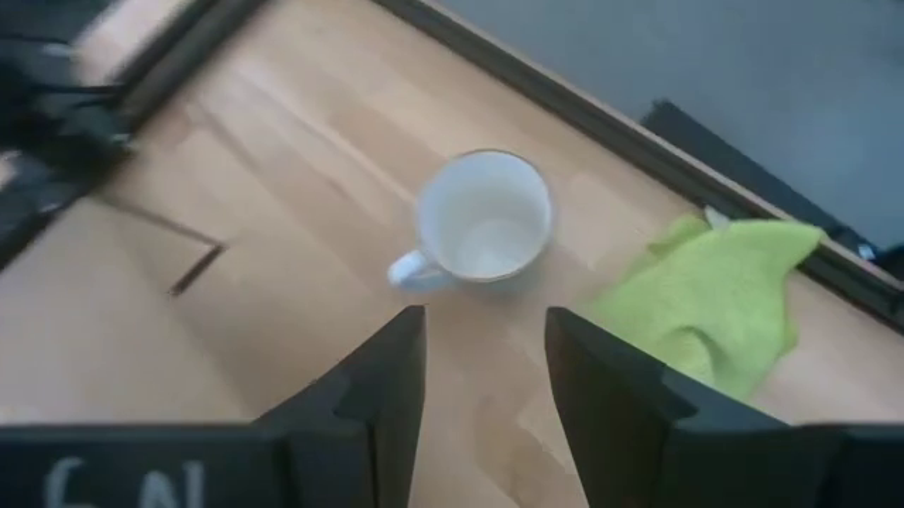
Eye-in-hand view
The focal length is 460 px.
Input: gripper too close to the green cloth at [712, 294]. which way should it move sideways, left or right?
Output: left
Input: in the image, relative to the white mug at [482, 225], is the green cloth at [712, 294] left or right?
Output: right
